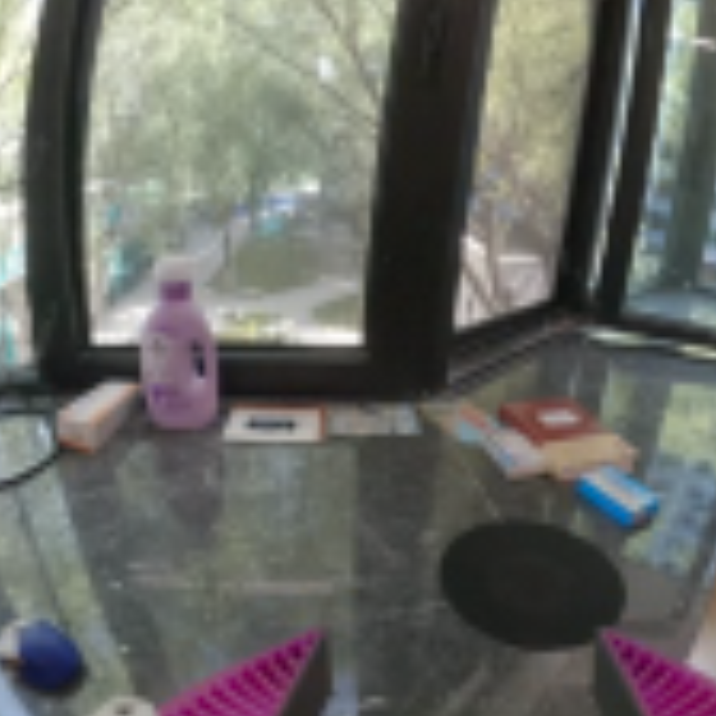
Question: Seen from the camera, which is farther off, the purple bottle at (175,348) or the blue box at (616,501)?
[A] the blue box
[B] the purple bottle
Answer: [B] the purple bottle

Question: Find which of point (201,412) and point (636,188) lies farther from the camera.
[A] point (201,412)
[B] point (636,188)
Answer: [B] point (636,188)

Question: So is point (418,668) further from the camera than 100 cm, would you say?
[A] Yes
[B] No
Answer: [B] No

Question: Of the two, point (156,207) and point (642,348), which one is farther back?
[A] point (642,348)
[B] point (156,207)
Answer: [A] point (642,348)

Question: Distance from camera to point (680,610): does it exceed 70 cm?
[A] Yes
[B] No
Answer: [B] No

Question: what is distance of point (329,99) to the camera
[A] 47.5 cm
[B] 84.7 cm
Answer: [B] 84.7 cm

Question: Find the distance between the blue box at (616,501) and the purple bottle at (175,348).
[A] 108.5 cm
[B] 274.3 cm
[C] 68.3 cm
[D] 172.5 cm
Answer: [C] 68.3 cm

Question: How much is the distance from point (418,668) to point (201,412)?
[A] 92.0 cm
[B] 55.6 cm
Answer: [B] 55.6 cm

